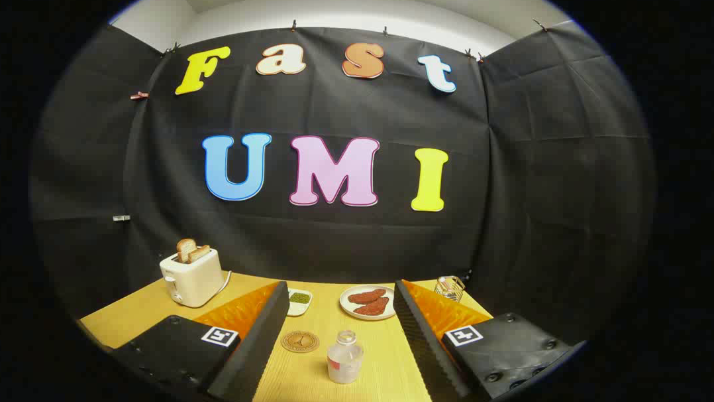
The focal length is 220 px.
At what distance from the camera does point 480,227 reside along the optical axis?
0.949 meters

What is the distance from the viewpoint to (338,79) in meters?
0.801

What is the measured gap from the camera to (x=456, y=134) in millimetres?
895

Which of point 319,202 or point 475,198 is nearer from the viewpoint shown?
point 319,202

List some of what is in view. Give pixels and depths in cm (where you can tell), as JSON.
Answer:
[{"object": "round brown coaster", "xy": [300, 341], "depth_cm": 39.4}, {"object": "small clear bottle", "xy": [345, 360]}, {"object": "plate", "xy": [348, 304], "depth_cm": 60.1}, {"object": "white toaster", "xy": [191, 277], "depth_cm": 43.8}, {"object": "yellow wooden table", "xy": [314, 392]}]

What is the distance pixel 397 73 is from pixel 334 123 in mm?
426

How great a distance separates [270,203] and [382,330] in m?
0.649

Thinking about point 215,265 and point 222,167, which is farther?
point 222,167

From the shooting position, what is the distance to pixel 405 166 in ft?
2.852

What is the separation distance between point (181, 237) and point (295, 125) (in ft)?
2.617

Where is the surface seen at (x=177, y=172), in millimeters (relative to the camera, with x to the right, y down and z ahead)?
(-820, -145, 735)

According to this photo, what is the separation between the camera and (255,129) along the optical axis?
77.5 centimetres

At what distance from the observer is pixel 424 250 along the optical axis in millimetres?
910

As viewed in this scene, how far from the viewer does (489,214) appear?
3.063 feet

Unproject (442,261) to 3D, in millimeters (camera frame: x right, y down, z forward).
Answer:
(399, 322, 927)

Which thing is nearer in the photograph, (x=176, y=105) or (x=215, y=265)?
(x=215, y=265)

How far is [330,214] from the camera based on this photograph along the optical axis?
33.17 inches

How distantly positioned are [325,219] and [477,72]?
1.249 m
